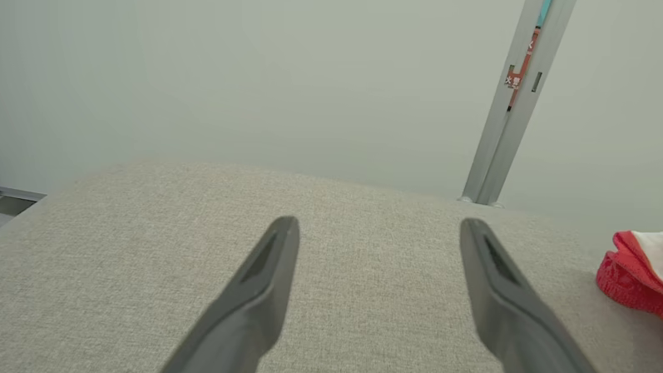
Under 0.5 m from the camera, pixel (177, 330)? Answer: yes
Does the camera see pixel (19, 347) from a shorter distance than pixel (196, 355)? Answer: no
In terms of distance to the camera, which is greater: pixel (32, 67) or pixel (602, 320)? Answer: pixel (32, 67)
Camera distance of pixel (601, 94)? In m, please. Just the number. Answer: 0.687
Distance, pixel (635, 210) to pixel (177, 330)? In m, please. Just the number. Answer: 0.883
